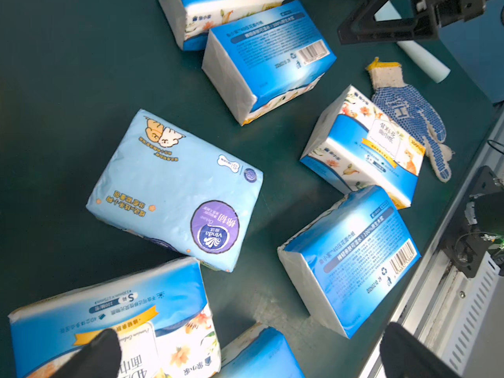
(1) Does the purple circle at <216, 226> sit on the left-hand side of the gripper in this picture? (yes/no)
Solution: yes
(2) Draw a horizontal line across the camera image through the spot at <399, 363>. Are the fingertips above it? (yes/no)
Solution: Yes.
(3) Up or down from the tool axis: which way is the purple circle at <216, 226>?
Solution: Go down.
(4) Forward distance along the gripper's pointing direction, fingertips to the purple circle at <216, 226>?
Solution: Still 12.7 centimeters.
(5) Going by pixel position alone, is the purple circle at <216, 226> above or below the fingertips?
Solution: The purple circle at <216, 226> appears above the fingertips in the picture.
